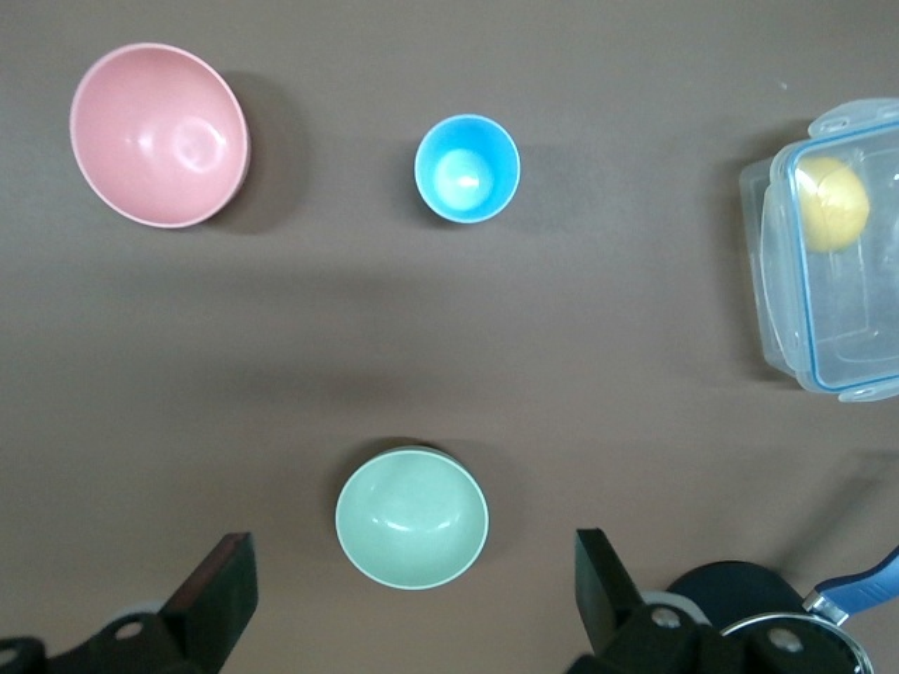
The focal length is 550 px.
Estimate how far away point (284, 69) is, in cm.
45.5
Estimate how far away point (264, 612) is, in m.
0.554
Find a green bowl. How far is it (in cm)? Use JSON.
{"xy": [413, 520], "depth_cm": 52.6}
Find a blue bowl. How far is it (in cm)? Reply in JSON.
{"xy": [467, 160], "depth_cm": 46.5}
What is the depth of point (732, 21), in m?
0.450
